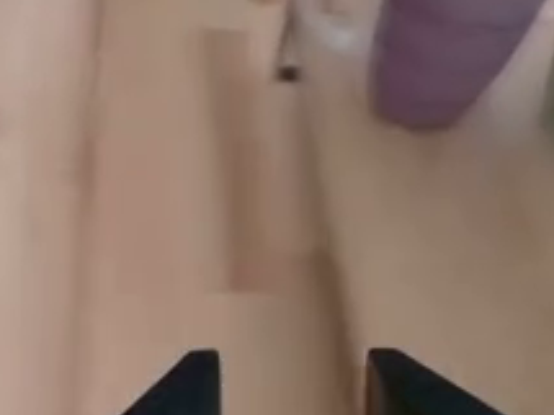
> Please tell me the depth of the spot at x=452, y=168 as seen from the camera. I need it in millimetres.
433 mm
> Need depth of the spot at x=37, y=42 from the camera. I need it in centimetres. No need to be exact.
51 cm
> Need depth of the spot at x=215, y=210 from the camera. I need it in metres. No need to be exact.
0.45 m
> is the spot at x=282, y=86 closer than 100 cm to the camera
yes
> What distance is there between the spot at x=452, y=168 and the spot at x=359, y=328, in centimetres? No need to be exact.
11 cm
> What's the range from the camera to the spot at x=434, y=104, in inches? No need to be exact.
17 in
